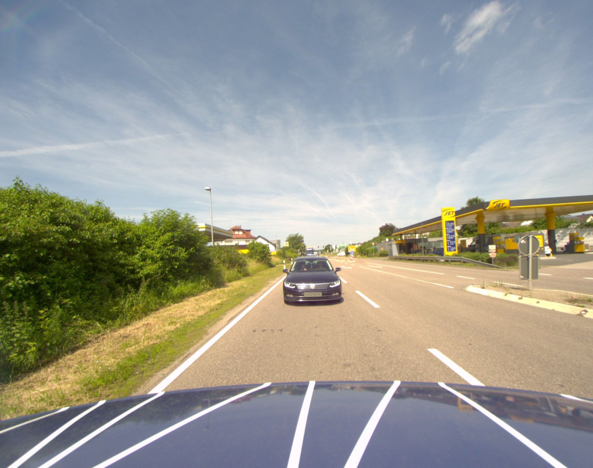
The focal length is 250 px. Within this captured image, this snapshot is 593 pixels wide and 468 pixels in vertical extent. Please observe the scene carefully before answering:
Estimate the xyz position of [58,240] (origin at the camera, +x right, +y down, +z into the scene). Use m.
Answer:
(-5.75, 0.19, 6.57)

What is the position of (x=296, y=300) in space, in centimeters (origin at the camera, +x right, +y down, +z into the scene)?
(4, 194, 715)

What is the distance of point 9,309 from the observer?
535cm

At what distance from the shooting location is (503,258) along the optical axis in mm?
17793

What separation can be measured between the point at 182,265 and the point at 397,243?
46985mm

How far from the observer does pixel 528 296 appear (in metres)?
6.83

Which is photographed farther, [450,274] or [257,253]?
[257,253]

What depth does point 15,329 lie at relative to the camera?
17.1ft

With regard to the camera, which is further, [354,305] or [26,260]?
[354,305]

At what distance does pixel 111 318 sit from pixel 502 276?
1741cm

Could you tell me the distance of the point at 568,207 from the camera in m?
25.2

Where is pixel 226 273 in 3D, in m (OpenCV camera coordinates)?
(-4.30, 2.54, 15.86)

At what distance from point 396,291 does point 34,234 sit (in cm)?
1079

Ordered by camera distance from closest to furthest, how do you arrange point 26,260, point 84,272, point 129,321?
point 26,260, point 129,321, point 84,272

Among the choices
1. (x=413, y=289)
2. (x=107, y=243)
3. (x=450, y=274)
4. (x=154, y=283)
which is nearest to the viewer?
(x=107, y=243)

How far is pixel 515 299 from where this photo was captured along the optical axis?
6546 millimetres

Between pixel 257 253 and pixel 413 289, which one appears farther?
pixel 257 253

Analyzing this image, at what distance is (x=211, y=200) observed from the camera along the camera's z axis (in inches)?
1074

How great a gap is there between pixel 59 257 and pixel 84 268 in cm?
140

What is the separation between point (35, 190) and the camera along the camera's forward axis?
6.61m

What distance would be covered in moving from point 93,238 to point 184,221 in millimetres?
4650

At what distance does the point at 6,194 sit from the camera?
726 centimetres

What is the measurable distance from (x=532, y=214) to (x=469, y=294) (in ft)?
102
